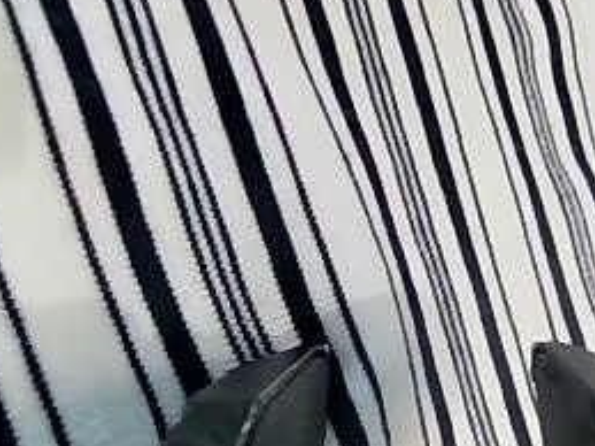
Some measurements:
### How far back from the lens is point (x=483, y=102)? (Unit: mm) No need to be exact.
143

### Tell me the distance between point (x=483, y=102) and point (x=325, y=54). (Unit: mm) No need to be exact.
39

### i need the depth for point (x=210, y=164)
(Unit: mm) No need to be exact.
105

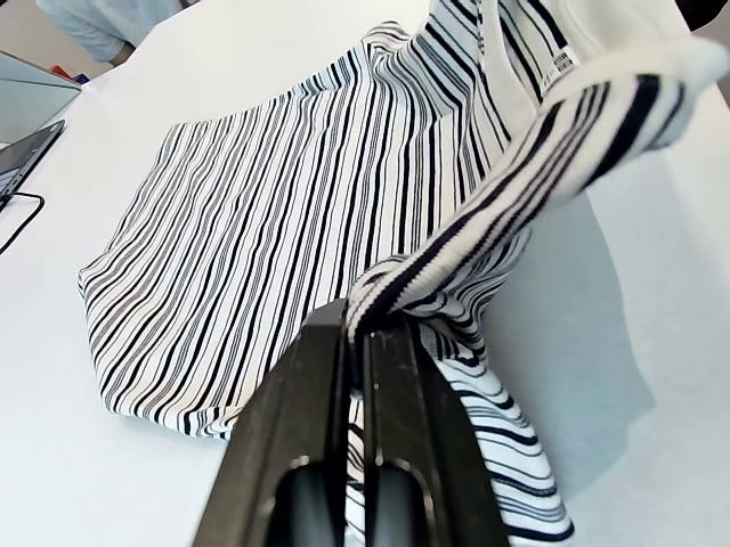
### How far back from the lens is point (x=257, y=364)? (Unit: mm) No need to be exact.
185

### Tell me the distance between point (x=225, y=304) and point (x=257, y=364). (Unit: mm) No need to be exact.
65

### i need the depth for point (x=97, y=169)
(Unit: mm) No need to be exact.
456

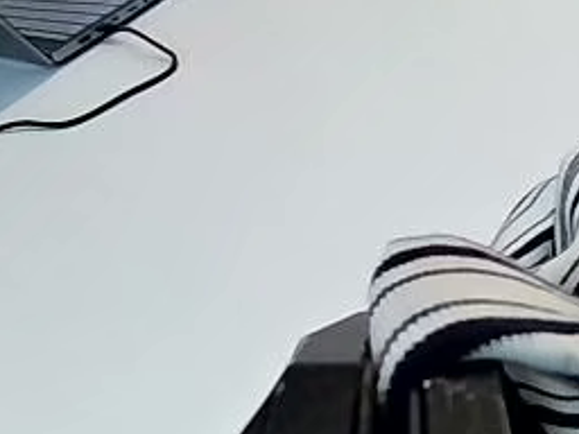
### How far back from the lens is point (x=310, y=77)? (Unit: mm) No need to be exact.
472

### Tell me the distance between point (x=317, y=261) and point (x=317, y=30). (Unit: mm) No need to be exact.
261

### i need the depth for point (x=1, y=349)
(Unit: mm) No need to be exact.
362

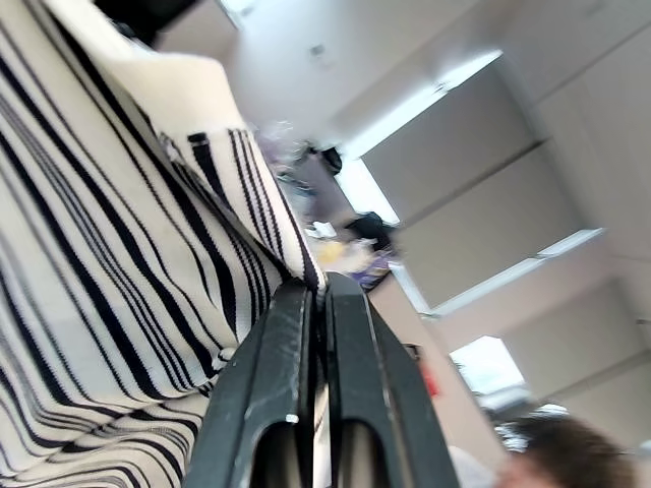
### How far back from the lens is point (x=199, y=139)? (Unit: mm) No need to be exact.
68

### Tell me the distance between point (x=153, y=293) and point (x=74, y=132). (Unit: mm) No need to be exact.
47

### i need the depth for point (x=243, y=149)
(Unit: mm) No need to be exact.
72

